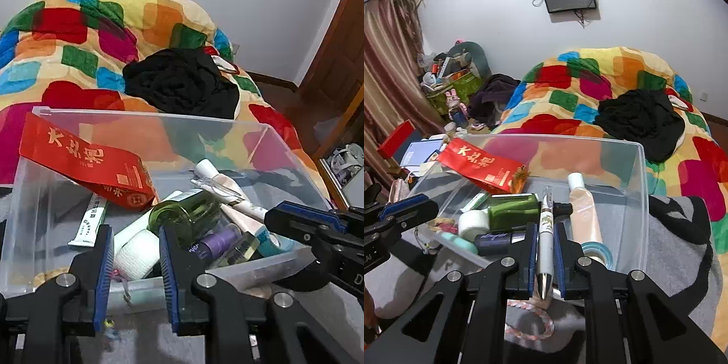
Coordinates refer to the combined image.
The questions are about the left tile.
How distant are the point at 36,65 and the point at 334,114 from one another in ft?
7.21

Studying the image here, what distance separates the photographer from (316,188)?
0.23 meters

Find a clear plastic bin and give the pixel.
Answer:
(151,120)

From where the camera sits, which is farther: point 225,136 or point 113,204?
point 225,136

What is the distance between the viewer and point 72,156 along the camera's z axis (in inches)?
7.34

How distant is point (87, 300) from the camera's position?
0.232ft

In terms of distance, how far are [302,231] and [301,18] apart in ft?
7.62

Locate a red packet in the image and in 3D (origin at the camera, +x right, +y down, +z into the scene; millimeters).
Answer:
[86, 162], at (-78, -16, 196)

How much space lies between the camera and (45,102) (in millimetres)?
371

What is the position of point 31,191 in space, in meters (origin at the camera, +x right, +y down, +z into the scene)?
(-0.103, 0.008, 0.154)

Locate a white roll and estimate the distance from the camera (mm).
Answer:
(139,253), 166 mm

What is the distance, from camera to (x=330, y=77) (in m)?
1.85

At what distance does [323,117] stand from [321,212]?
2.23 m

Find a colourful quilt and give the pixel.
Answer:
[98, 38]

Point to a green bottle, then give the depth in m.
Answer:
[189,212], 0.189 m

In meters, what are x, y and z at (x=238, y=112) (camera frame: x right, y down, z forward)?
(0.154, -0.180, 0.642)

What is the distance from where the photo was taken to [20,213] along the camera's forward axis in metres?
0.12

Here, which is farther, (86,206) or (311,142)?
(311,142)

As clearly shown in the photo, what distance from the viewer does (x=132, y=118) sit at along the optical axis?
0.22 meters

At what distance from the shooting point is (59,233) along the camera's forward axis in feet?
0.64

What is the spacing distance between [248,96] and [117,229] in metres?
0.63

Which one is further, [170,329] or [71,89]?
[71,89]
